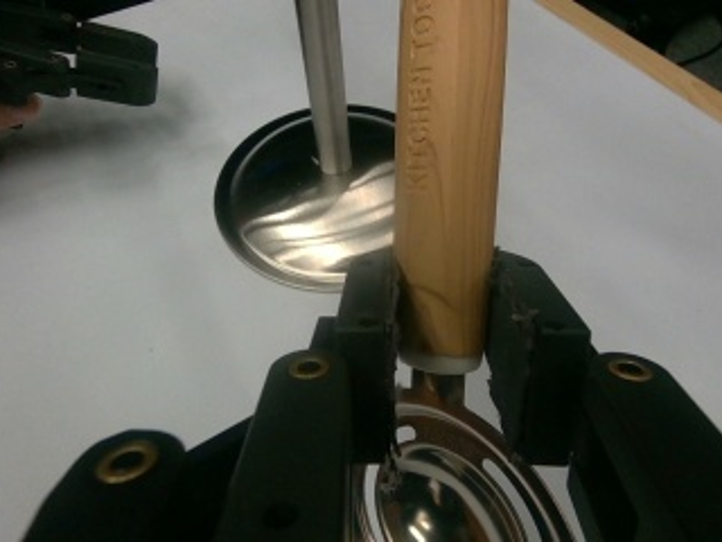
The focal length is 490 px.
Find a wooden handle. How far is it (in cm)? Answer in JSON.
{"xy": [450, 28], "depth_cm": 8.9}
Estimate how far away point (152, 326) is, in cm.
25.0
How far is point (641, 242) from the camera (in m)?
0.282
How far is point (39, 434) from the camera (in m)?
0.220
